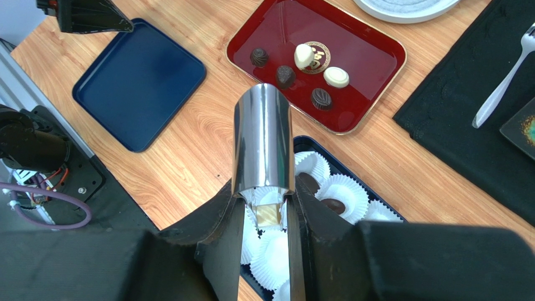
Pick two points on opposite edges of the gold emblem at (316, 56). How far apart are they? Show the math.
Real size ~ 5.2 cm
Opposite edges: (313, 74), (319, 42)
Size in pixels = sqrt((319 - 313)**2 + (74 - 42)**2) = 33 px
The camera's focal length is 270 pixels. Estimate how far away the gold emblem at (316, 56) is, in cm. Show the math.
Distance from the camera = focal length * real size / size in pixels = 270 * 5.2 / 33 = 42.5 cm
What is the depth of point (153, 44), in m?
0.47
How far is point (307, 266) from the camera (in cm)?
6.2
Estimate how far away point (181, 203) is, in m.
0.41
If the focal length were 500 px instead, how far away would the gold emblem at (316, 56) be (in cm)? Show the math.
Distance from the camera = focal length * real size / size in pixels = 500 * 5.2 / 33 = 78.8 cm
